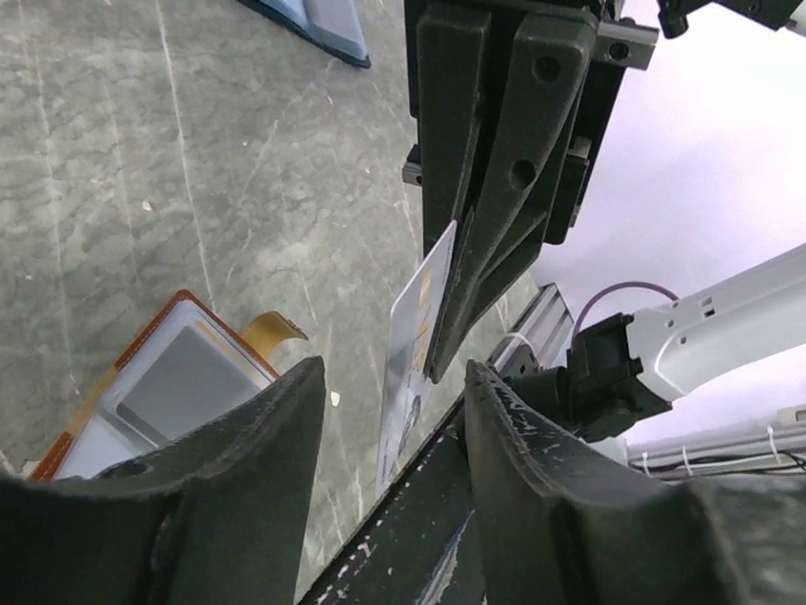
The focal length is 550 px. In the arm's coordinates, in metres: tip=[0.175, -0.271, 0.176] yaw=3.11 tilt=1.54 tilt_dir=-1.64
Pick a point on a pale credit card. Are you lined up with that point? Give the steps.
Pale credit card: pixel (416, 308)
Where the gripper would land if lowered vertically: (105, 482)
Offset right in the picture ≈ 0.008 m
Offset up in the picture ≈ 0.025 m
Picture right, in the arm's axes = (cos(yaw), sin(yaw)) = (cos(3.11), sin(3.11)) = (-1.000, 0.032)
Picture up, in the arm's axes = (-sin(yaw), cos(yaw)) = (-0.032, -1.000)
Move = offset right × picture right + offset up × picture up = 0.008 × (-1.000, 0.032) + 0.025 × (-0.032, -1.000) = (-0.009, -0.025) m
New position = tip + move = (0.175, -0.271) + (-0.009, -0.025) = (0.166, -0.296) m
Length of the move = √((-0.009)² + (-0.025)²) = 0.027 m
Lined up (within 0.02 m)? 0.027 ≥ 0.02, so no
